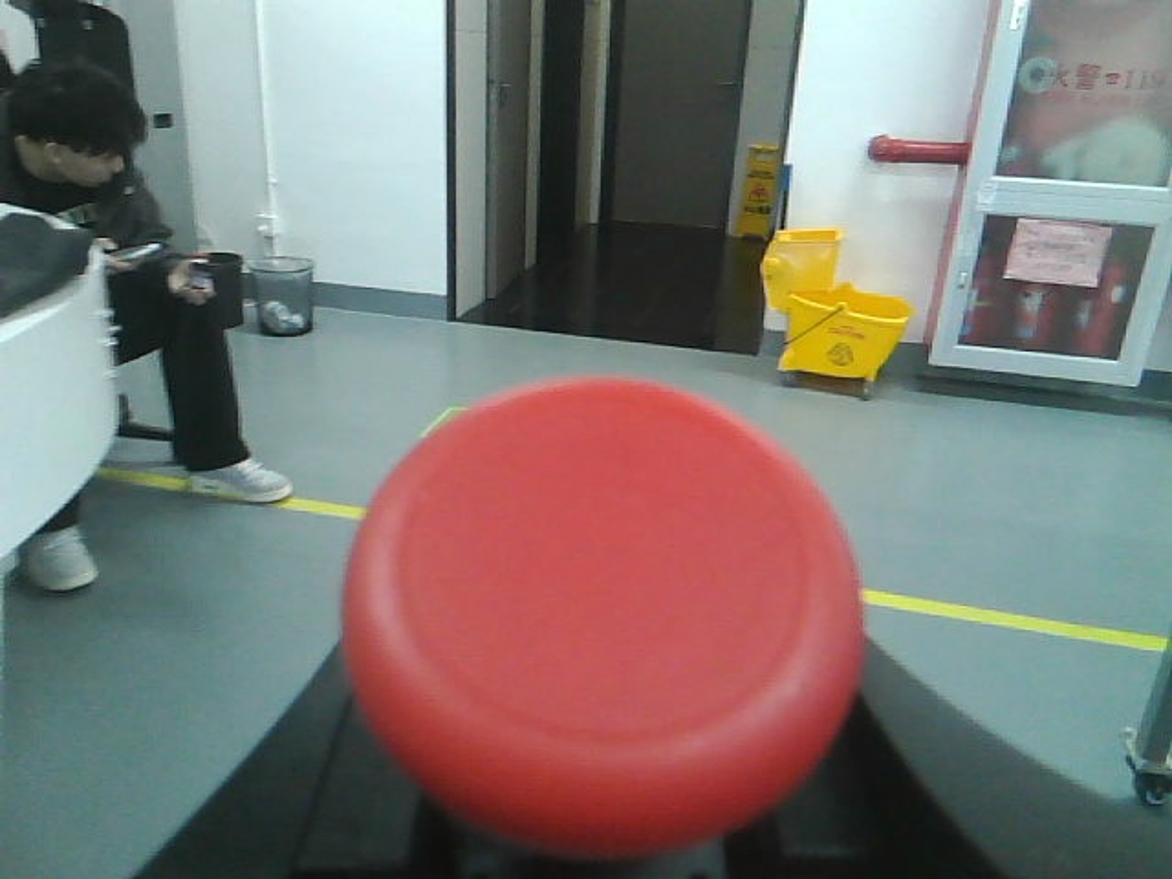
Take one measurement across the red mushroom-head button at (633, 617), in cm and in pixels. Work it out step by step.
Real size ≈ 4.1 cm
Opposite edges: (343, 617), (861, 617)
Size in the image = 861 − 343 = 518 px
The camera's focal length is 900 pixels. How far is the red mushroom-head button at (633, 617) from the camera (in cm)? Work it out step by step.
Distance = focal length × real size ÷ size in the image = 900 × 4.1 ÷ 518 = 7.1 cm
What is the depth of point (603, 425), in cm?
8.3
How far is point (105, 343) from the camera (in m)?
1.214
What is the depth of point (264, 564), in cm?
202.5
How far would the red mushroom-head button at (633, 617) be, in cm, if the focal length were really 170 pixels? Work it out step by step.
Distance = focal length × real size ÷ size in the image = 170 × 4.1 ÷ 518 = 1.3 cm
